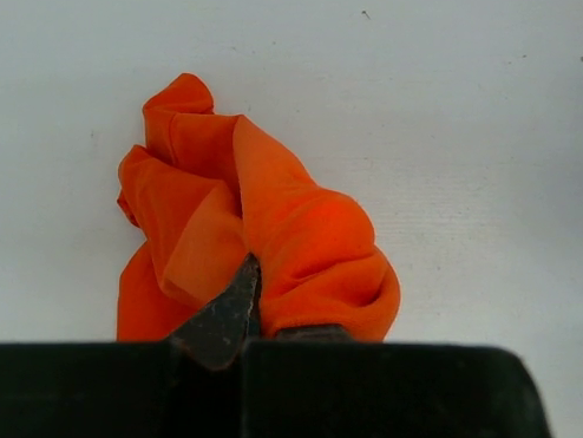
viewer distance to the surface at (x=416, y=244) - 40.1 cm
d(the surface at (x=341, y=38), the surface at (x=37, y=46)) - 28.2 cm
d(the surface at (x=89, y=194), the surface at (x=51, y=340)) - 12.9 cm
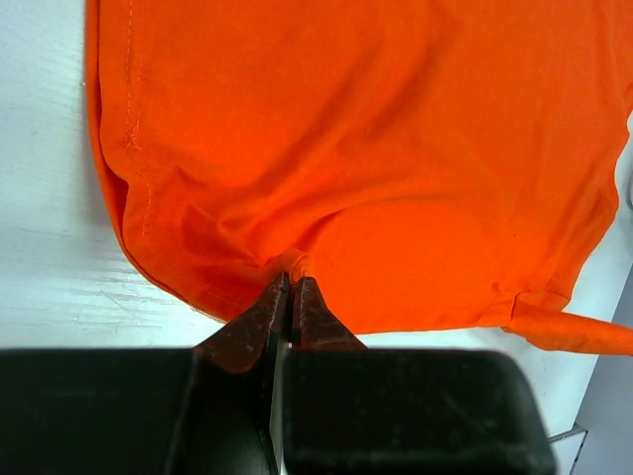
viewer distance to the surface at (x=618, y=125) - 47.7 cm
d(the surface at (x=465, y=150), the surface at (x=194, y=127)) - 22.4 cm
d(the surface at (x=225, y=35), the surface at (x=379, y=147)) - 12.2 cm
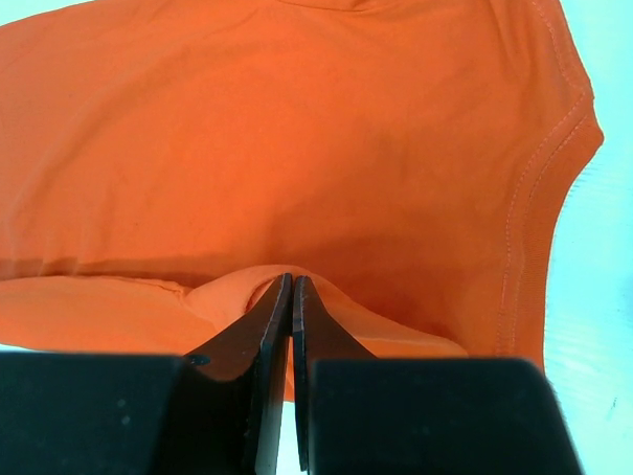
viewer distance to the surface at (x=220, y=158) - 31.7 cm
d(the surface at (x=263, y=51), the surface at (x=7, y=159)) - 31.3 cm
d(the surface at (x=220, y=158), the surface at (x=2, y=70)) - 27.1 cm
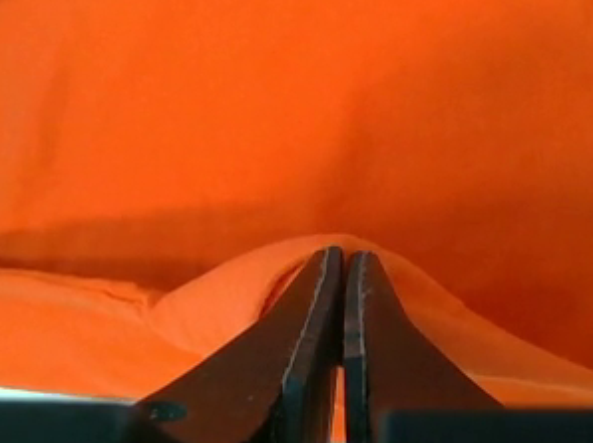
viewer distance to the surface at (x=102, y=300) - 37.9 cm
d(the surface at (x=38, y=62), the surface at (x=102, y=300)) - 13.2 cm
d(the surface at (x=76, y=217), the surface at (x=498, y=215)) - 22.3 cm
